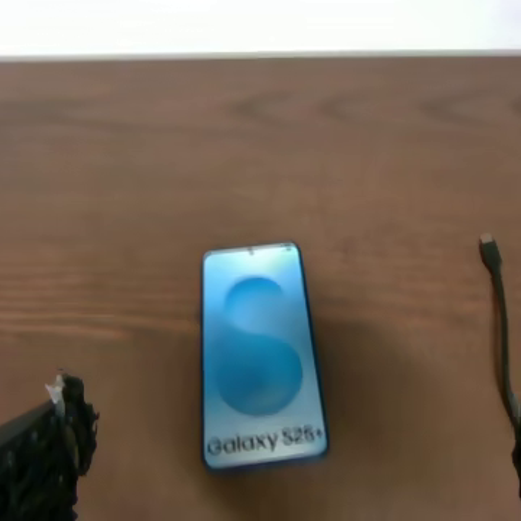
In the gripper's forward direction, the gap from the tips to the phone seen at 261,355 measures 178 millimeters.
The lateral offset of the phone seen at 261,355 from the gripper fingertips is 30 millimeters left.
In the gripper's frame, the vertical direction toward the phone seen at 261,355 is down.
